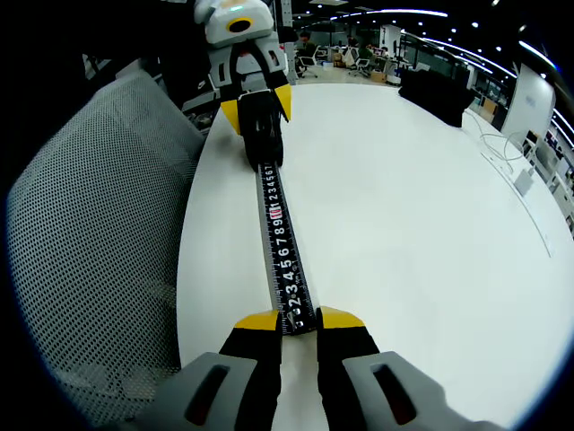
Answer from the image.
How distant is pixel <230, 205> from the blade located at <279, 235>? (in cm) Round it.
My estimate is 7 cm.
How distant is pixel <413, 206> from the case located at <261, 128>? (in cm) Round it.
My estimate is 19 cm.
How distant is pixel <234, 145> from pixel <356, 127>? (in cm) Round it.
My estimate is 21 cm.
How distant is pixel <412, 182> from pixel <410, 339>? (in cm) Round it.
My estimate is 18 cm.
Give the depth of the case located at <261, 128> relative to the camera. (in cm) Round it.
It's about 19 cm away.
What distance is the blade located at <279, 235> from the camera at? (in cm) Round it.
Estimated at 16 cm.
